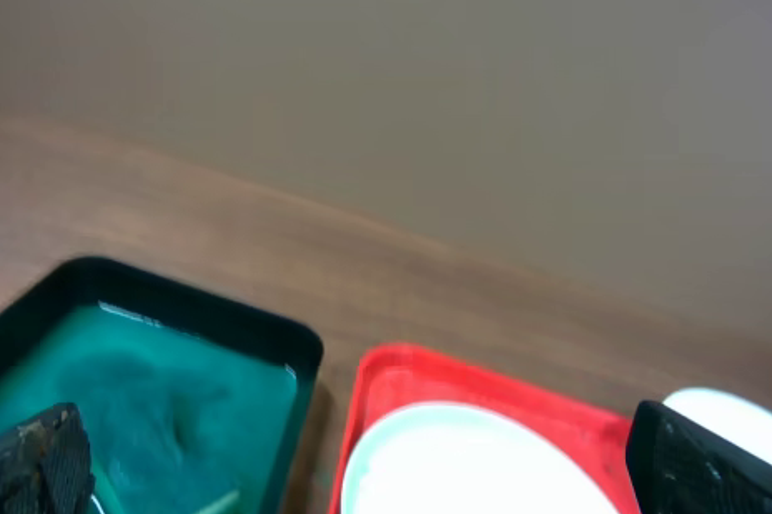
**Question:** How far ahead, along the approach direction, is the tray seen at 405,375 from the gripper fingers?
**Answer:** 26.5 centimeters

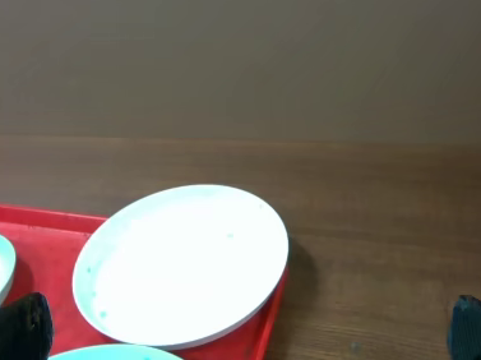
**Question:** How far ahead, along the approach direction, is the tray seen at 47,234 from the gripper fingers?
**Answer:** 29.9 centimeters

